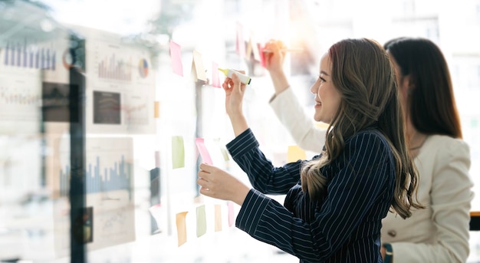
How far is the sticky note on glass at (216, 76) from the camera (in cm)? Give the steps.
Edge pixels: (216, 62), (216, 87)
True size ~ 6.2 cm
Apparent size = 87 - 62 = 25 px
Focal length ~ 450 px
Distance = focal length * true size / apparent size = 450 * 6.2 / 25 = 111.6 cm
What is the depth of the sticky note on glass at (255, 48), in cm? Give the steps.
Edge pixels: (252, 31), (257, 60)
True size ~ 9.0 cm
Apparent size = sqrt((257 - 252)**2 + (60 - 31)**2) = 29 px
Distance = focal length * true size / apparent size = 450 * 9.0 / 29 = 139.7 cm
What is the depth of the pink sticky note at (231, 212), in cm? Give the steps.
Edge pixels: (230, 201), (231, 226)
True size ~ 6.7 cm
Apparent size = sqrt((231 - 230)**2 + (226 - 201)**2) = 25 px
Distance = focal length * true size / apparent size = 450 * 6.7 / 25 = 120.6 cm
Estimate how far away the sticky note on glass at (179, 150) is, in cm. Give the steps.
Edge pixels: (177, 135), (178, 168)
True size ~ 7.0 cm
Apparent size = sqrt((178 - 177)**2 + (168 - 135)**2) = 33 px
Distance = focal length * true size / apparent size = 450 * 7.0 / 33 = 95.5 cm
